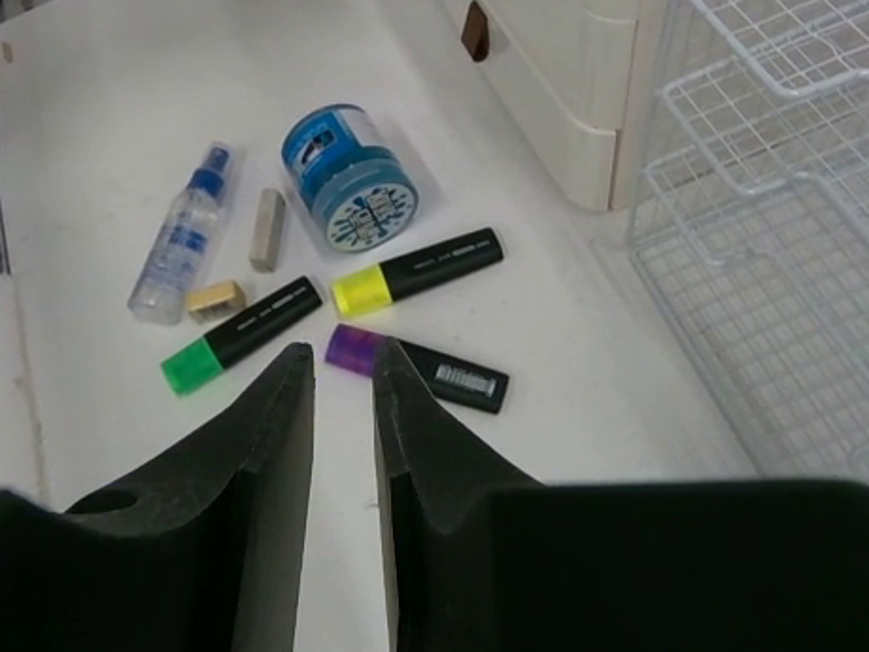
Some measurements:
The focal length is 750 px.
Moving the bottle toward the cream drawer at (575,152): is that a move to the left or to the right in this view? right
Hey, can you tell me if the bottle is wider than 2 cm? Yes
